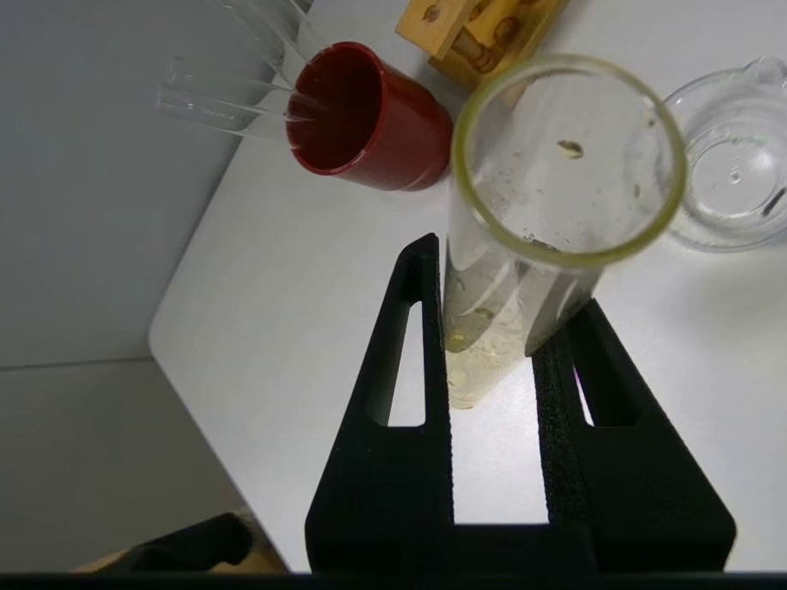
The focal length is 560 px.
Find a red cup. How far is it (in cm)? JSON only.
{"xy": [373, 154], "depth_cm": 32.9}
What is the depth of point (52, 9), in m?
0.369
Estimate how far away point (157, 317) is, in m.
0.584
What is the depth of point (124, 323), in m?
0.569
